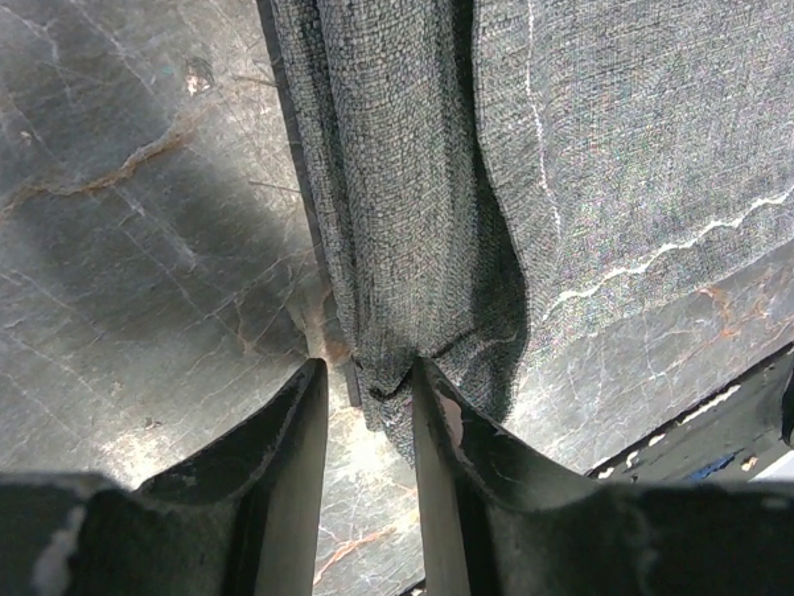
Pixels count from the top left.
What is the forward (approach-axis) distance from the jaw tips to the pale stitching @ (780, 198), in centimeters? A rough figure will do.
Approx. 8 centimeters.
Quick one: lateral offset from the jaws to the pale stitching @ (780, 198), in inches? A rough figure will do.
Approximately 6 inches right.
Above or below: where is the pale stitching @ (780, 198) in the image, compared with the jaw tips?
The pale stitching @ (780, 198) appears above the jaw tips in the image.
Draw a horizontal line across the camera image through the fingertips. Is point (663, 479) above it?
No.
